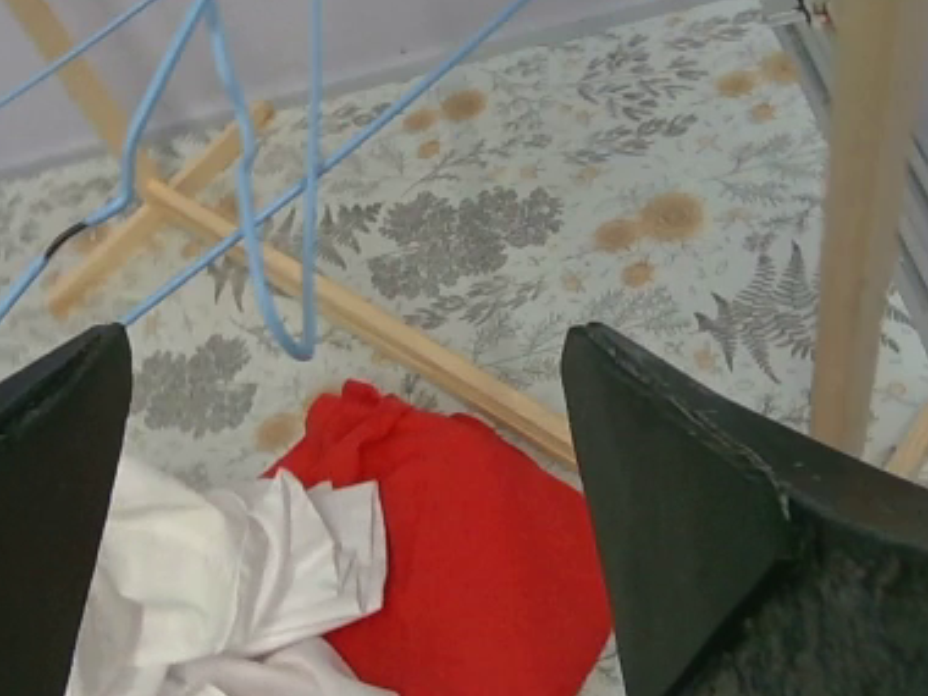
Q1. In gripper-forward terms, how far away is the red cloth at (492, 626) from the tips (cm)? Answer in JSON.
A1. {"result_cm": 8.9}

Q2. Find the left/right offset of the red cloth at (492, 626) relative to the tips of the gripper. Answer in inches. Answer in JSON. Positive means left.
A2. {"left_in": -3.1}

